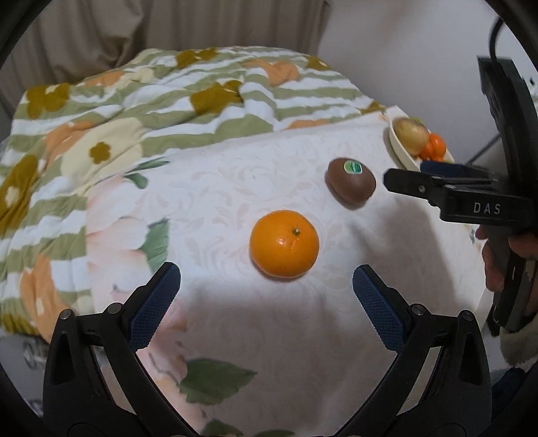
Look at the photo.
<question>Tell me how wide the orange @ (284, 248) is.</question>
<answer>about 5.7 cm</answer>
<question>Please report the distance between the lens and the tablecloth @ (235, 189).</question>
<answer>about 22.4 cm</answer>
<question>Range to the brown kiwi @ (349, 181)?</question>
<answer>about 21.3 cm</answer>
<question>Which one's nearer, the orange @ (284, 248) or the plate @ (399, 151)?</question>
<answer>the orange</answer>
